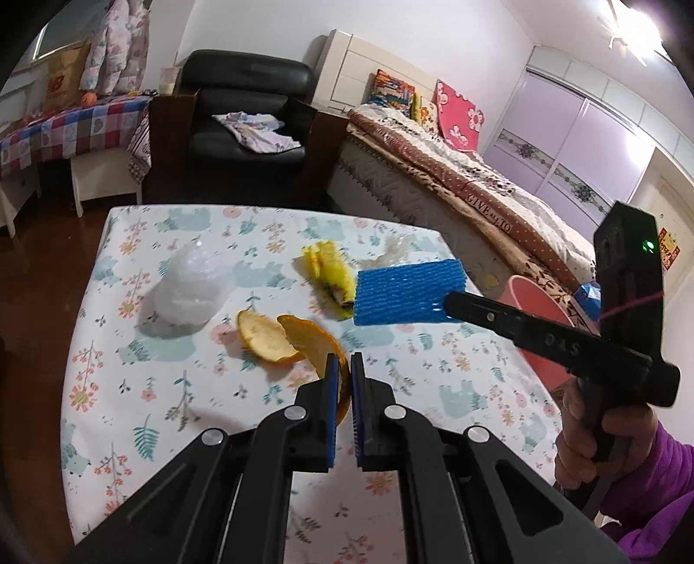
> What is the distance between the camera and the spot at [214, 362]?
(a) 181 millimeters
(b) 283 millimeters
a
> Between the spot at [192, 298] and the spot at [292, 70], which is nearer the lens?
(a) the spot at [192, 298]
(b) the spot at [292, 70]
a
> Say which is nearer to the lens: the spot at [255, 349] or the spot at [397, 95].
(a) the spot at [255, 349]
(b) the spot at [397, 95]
a
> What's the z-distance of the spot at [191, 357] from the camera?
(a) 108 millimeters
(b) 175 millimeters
b
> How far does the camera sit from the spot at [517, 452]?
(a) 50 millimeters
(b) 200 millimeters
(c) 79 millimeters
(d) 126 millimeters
b
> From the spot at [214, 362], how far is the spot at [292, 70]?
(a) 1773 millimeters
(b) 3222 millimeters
a
